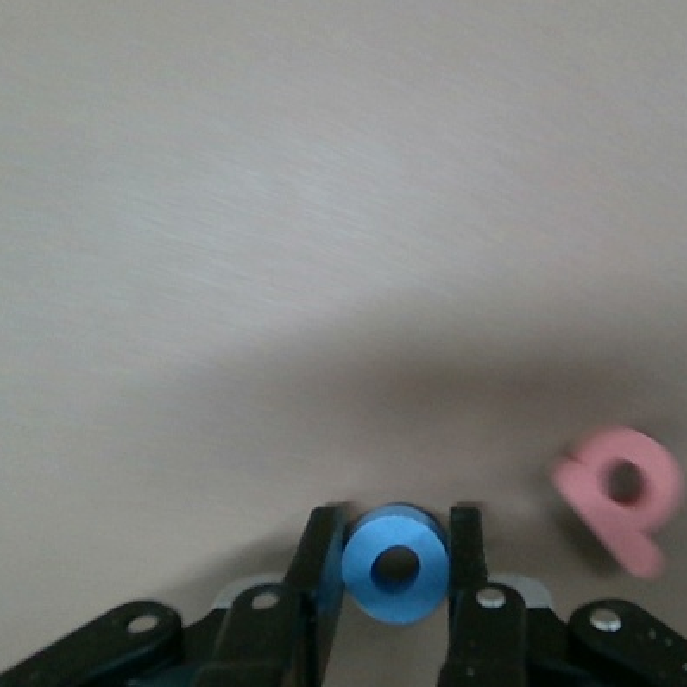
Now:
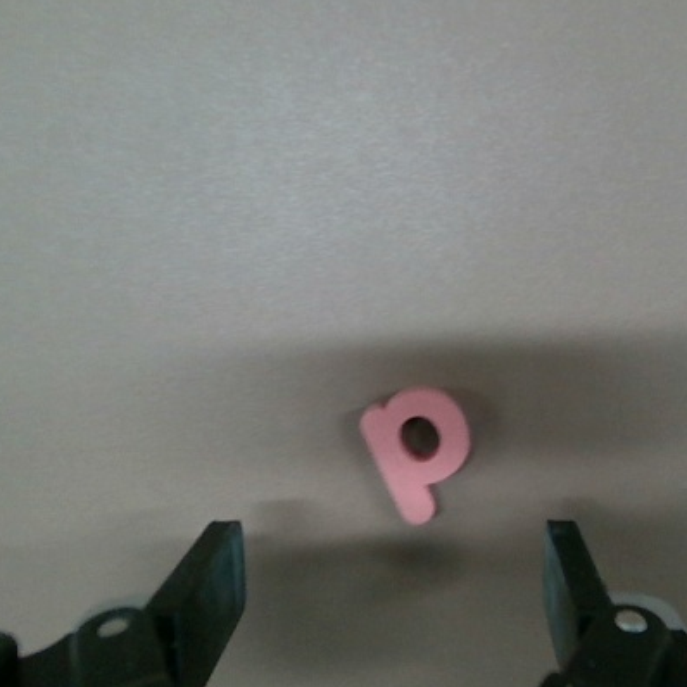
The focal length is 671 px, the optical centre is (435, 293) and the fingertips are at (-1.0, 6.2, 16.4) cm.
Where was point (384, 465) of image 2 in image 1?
[587, 514]
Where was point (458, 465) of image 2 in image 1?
[673, 511]
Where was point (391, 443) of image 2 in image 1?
[592, 492]
